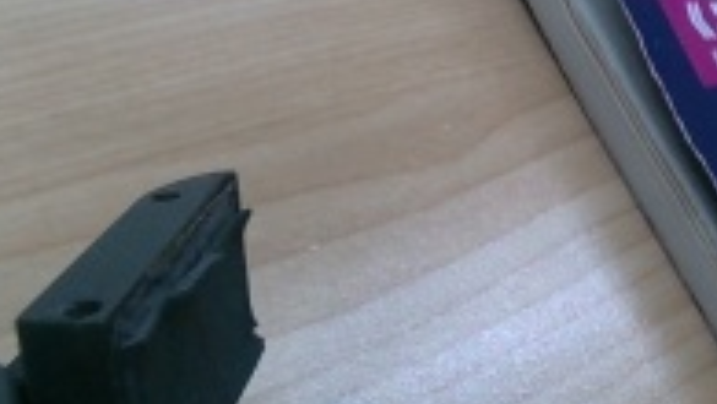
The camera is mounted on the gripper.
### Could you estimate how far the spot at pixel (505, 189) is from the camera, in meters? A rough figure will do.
0.16

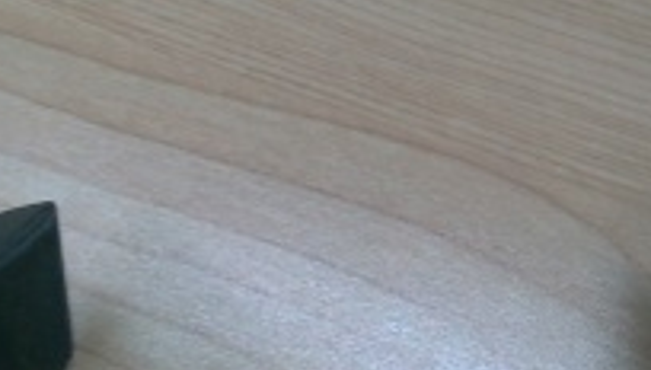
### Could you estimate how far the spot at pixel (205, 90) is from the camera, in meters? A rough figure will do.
0.12

